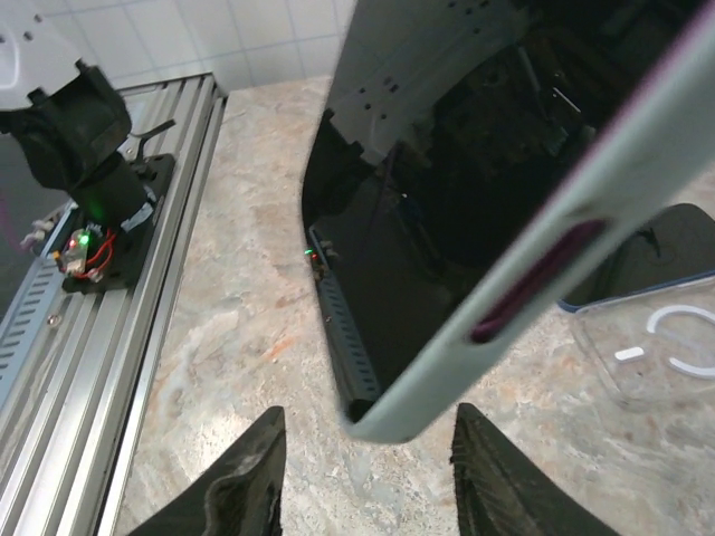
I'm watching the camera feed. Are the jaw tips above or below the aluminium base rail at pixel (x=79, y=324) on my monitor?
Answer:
In the picture, the jaw tips are below the aluminium base rail at pixel (x=79, y=324).
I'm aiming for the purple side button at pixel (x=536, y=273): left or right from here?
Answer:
For the purple side button at pixel (x=536, y=273), it's right.
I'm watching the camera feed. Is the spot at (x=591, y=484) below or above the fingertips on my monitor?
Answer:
The spot at (x=591, y=484) appears below the fingertips in the picture.
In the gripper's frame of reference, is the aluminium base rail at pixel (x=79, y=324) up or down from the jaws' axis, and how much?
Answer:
In the tool frame, the vertical correction needed to align with the aluminium base rail at pixel (x=79, y=324) is 13.6cm down.
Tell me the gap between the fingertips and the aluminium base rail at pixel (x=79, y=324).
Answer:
37.5cm away.
